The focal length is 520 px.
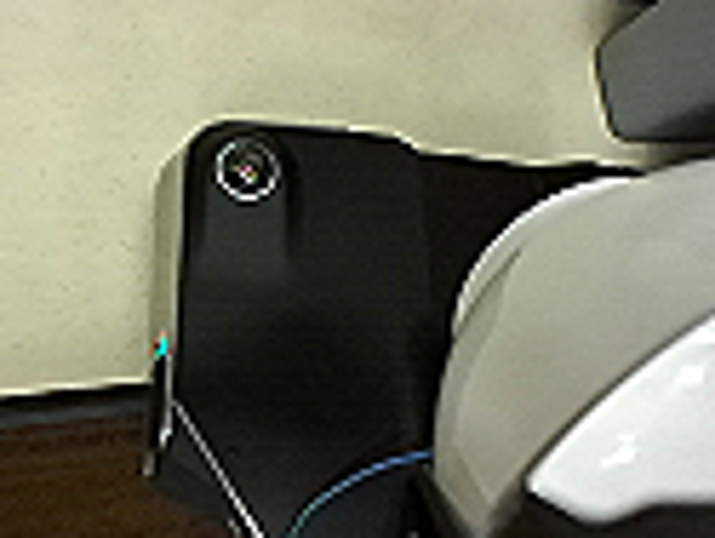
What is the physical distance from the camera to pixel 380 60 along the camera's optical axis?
86.4cm

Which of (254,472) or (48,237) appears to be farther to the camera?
(48,237)

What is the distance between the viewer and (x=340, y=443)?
16.47 inches

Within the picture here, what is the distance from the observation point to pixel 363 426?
427 mm

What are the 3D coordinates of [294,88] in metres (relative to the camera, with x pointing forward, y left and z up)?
(0.801, 0.097, 0.278)

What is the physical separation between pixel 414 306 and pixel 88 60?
1.968 feet

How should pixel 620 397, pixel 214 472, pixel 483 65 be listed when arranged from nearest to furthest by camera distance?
pixel 620 397 < pixel 214 472 < pixel 483 65

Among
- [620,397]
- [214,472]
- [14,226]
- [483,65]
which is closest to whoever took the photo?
[620,397]

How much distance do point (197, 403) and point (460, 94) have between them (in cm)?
71.3

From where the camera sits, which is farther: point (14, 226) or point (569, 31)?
point (569, 31)

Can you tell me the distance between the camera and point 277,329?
1.423 ft

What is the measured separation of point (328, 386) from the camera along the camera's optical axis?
430 millimetres

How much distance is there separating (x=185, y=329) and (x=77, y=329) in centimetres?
32.9

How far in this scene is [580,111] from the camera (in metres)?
0.975

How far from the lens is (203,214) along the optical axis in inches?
17.36

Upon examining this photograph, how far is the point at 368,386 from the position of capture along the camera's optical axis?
0.438 metres

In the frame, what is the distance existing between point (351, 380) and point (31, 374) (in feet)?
1.445

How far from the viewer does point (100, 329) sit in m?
0.667

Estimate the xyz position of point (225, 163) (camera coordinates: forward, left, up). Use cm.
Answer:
(44.9, 11.3, 9.1)

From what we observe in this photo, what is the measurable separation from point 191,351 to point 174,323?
0.028 metres

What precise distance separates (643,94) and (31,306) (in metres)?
1.031

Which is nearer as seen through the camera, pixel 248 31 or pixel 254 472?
pixel 254 472

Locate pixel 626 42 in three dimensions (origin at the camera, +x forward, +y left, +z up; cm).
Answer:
(93.9, -49.1, 41.3)
